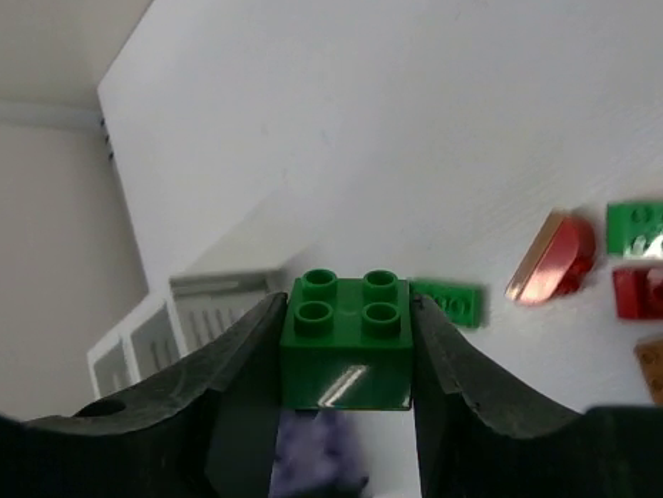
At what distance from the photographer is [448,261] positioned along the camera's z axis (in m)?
0.430

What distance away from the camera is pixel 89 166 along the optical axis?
2.790 ft

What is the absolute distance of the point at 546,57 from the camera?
366 mm

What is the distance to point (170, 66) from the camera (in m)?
0.698

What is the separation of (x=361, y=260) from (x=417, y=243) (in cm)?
6.2

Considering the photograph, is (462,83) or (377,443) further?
(377,443)

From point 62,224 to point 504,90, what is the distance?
638 millimetres

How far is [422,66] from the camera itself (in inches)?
17.23

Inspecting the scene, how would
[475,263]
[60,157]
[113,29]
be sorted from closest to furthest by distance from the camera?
[475,263]
[113,29]
[60,157]

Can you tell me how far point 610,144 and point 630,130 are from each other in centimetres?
1.4

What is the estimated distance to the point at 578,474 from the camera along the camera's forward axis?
0.036m

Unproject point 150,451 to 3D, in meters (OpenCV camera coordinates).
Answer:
(-0.019, 0.021, 0.059)

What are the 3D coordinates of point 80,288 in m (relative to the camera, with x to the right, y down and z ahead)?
(-0.332, 0.053, 0.766)

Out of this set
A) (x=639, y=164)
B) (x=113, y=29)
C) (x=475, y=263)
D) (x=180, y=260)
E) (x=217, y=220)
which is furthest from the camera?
(x=113, y=29)

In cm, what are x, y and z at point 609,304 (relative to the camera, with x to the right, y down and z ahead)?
(17.8, 3.6, 34.6)

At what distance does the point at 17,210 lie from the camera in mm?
760

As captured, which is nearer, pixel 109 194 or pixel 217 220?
pixel 217 220

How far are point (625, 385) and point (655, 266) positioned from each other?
8.3cm

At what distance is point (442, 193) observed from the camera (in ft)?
1.410

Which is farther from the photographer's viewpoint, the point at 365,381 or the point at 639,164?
the point at 639,164

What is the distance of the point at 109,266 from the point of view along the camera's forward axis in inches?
31.60

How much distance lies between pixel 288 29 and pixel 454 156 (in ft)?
0.766

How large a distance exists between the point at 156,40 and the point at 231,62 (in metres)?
0.169
